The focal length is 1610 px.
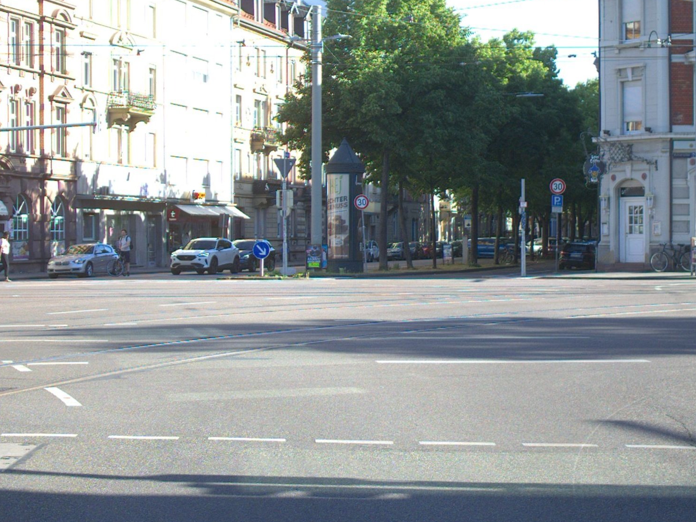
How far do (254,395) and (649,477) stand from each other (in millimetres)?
4688

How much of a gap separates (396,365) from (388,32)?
52.8 m

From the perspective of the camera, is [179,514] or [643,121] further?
[643,121]

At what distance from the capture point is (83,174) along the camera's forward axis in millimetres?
75239

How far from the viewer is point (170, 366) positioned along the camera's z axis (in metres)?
16.2

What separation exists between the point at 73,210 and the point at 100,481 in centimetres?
6705

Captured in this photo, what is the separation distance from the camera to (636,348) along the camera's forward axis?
62.8 feet

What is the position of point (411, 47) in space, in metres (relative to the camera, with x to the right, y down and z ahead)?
(2.66, -8.93, 68.00)

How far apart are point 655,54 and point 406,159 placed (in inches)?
693

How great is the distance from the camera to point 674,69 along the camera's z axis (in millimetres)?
57718

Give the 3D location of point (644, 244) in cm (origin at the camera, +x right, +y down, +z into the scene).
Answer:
(1085, -58, 5939)

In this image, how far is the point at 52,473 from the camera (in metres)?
9.30

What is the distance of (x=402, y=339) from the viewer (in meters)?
19.9

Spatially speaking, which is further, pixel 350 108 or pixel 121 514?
pixel 350 108

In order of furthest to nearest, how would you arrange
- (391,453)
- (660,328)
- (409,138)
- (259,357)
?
1. (409,138)
2. (660,328)
3. (259,357)
4. (391,453)

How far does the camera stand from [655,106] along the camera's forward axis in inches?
2311

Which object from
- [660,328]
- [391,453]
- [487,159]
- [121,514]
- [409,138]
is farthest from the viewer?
[487,159]

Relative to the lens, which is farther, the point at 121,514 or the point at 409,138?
the point at 409,138

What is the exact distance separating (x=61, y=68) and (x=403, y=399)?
204ft

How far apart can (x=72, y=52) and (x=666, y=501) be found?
68.3 meters

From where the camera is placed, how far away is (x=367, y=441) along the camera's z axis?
11.0 metres

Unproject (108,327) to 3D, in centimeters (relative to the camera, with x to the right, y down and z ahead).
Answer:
(-331, 91, 2229)

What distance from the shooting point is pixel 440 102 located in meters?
68.9
